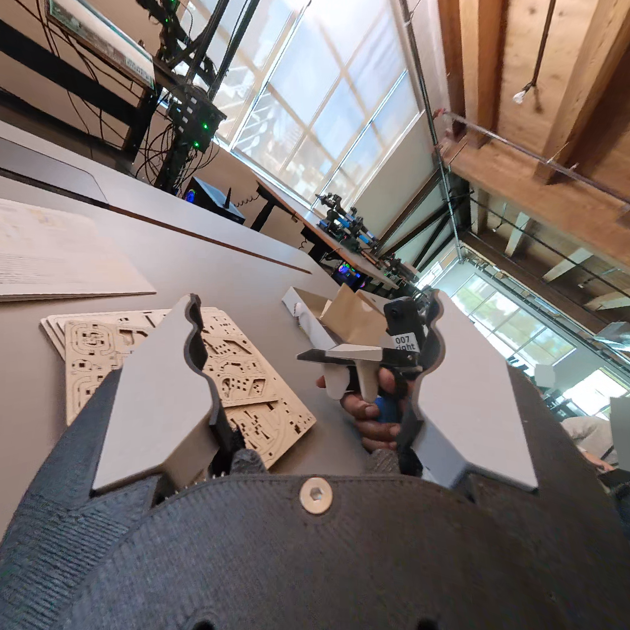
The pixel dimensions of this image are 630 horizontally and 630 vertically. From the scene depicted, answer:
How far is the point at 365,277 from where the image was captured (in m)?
2.928

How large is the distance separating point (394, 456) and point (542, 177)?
5.510 m

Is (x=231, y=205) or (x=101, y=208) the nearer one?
(x=101, y=208)

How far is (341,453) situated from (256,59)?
10.552 ft

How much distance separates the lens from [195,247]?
0.459 metres

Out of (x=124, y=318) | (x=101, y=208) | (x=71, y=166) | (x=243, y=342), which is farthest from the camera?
(x=71, y=166)

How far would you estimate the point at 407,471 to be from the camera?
0.794 ft

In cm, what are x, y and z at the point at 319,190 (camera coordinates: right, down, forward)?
(6.2, -181.6, 391.1)

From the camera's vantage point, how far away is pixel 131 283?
11.30 inches

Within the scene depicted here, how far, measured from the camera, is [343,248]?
7.424 ft

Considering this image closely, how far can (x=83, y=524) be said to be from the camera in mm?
50

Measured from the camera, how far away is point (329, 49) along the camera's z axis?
2651mm

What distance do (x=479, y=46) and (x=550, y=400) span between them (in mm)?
3882

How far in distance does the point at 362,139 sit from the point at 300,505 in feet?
14.746

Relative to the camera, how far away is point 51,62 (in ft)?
4.506

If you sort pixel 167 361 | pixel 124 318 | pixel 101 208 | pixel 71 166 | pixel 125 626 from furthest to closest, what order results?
pixel 71 166
pixel 101 208
pixel 124 318
pixel 167 361
pixel 125 626

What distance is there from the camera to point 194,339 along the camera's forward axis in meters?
0.097

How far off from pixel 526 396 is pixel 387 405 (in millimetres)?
255

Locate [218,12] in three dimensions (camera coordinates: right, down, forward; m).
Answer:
(-0.409, -1.274, 1.128)

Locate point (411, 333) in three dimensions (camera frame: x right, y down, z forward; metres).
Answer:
(0.131, 0.026, 0.364)

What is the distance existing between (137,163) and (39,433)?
7.743ft

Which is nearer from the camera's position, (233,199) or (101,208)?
(101,208)

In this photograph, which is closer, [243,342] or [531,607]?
[531,607]
